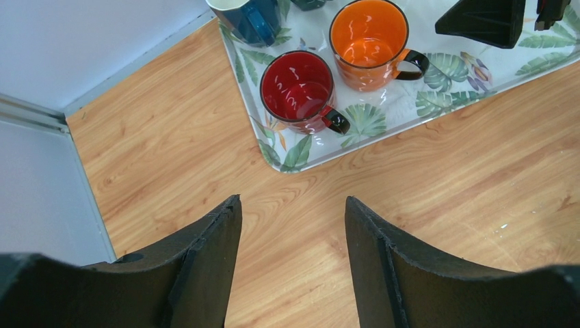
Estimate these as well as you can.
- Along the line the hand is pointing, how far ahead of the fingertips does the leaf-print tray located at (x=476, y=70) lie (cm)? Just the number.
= 26.6
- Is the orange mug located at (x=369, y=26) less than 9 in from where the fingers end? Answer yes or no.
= no
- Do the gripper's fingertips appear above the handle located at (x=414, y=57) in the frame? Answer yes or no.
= no
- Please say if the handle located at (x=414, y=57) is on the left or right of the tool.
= right
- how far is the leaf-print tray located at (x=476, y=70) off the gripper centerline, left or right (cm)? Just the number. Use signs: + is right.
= 24.2
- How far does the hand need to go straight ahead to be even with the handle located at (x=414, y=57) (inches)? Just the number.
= 9.2
